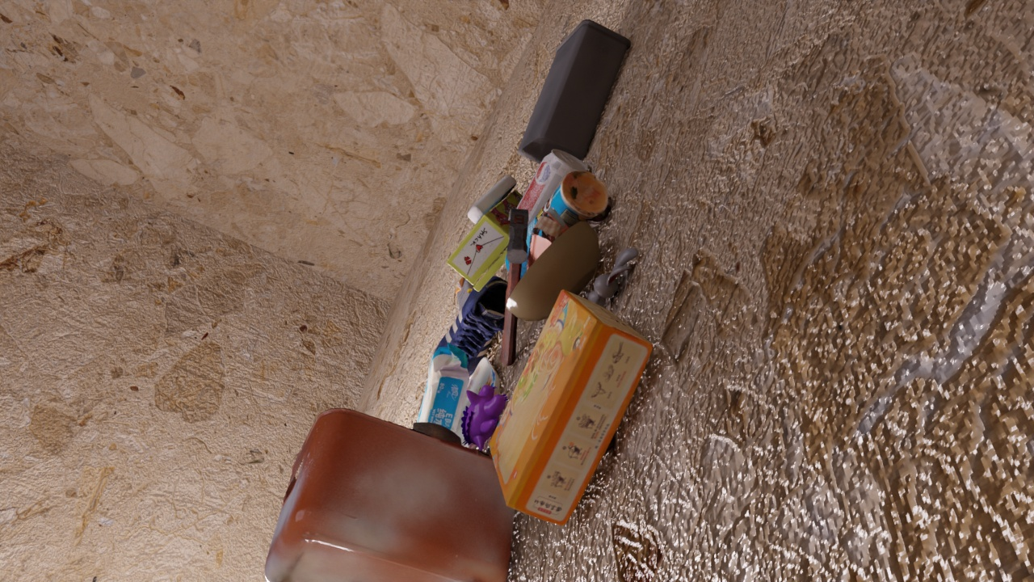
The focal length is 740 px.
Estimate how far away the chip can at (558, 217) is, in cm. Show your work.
Opposite edges: (519, 263), (610, 198)
Physical span across the view ~ 16.4 cm
Span in the image = sqrt((610 - 519)**2 + (263 - 198)**2) = 112 px
Depth = focal length * physical span / span in the image = 740 * 16.4 / 112 = 108.4 cm
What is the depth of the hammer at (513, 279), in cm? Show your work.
Opposite edges: (520, 208), (509, 365)
Physical span across the view ~ 22.3 cm
Span in the image = sqrt((520 - 509)**2 + (365 - 208)**2) = 157 px
Depth = focal length * physical span / span in the image = 740 * 22.3 / 157 = 105.1 cm
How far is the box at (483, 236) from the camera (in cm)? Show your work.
Opposite edges: (520, 194), (458, 273)
Physical span across the view ~ 17.9 cm
Span in the image = sqrt((520 - 458)**2 + (273 - 194)**2) = 100 px
Depth = focal length * physical span / span in the image = 740 * 17.9 / 100 = 132.5 cm
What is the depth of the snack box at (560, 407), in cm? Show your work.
Opposite edges: (609, 312), (514, 510)
Physical span across the view ~ 22.2 cm
Span in the image = sqrt((609 - 514)**2 + (510 - 312)**2) = 220 px
Depth = focal length * physical span / span in the image = 740 * 22.2 / 220 = 74.7 cm
